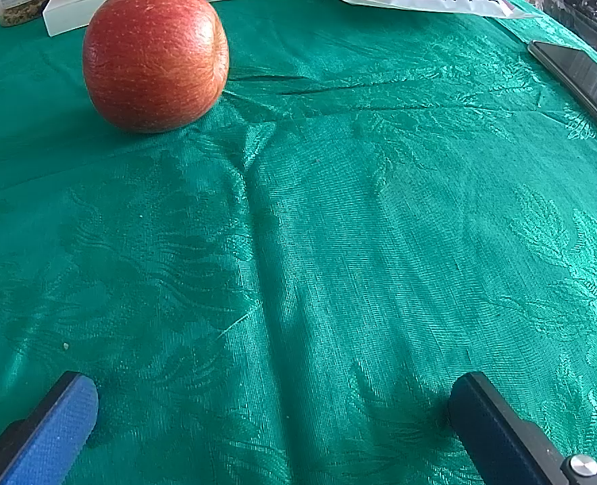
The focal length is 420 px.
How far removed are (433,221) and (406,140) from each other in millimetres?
47

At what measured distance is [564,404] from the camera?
10.6 cm

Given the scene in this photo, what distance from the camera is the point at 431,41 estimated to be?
249 millimetres

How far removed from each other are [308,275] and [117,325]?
6.2cm

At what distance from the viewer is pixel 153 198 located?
0.490 ft

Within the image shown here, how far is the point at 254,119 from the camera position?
0.593 feet

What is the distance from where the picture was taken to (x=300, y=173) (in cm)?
16.1

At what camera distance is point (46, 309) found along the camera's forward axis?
0.118 meters

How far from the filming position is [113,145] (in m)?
0.168

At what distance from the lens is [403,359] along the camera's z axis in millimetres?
116

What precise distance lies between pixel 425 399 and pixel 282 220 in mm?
76

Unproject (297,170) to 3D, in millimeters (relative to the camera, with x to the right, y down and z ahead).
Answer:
(0, -28, 162)

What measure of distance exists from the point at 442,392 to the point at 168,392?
0.078 metres

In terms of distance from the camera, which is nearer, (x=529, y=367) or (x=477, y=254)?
(x=529, y=367)

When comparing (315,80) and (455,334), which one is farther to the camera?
(315,80)

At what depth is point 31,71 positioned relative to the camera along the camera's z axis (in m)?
0.218

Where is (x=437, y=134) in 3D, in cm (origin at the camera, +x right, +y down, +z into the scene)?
(6.5, -5.1, 18.3)

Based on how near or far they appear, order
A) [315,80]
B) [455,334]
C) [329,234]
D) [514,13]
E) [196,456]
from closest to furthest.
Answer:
[196,456] < [455,334] < [329,234] < [315,80] < [514,13]

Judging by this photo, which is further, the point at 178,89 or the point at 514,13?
the point at 514,13

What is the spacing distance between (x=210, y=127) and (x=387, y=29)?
159mm

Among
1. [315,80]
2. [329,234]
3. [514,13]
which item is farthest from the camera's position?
[514,13]

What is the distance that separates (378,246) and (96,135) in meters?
0.136

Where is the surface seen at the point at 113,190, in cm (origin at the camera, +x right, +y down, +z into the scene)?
(-7.2, -2.1, 15.2)
